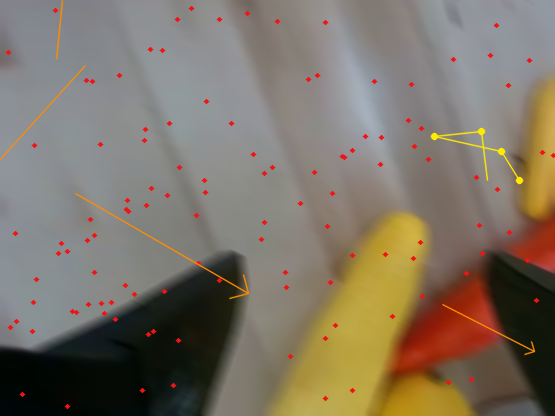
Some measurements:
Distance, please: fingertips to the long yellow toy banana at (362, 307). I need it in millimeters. approx. 47 millimetres
